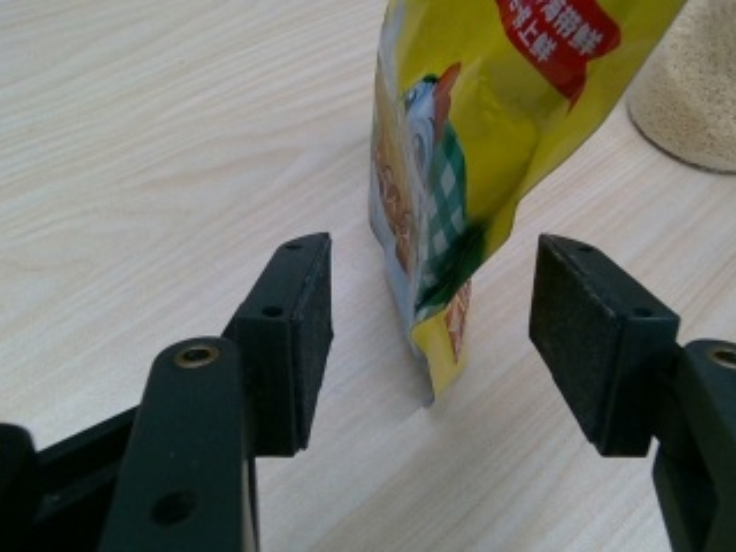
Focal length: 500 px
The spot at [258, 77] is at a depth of 0.255 metres.
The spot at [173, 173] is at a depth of 0.214 metres.
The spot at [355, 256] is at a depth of 0.193 metres.
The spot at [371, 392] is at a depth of 0.162 metres.
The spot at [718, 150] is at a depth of 0.216 metres.
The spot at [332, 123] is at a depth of 0.237 metres.
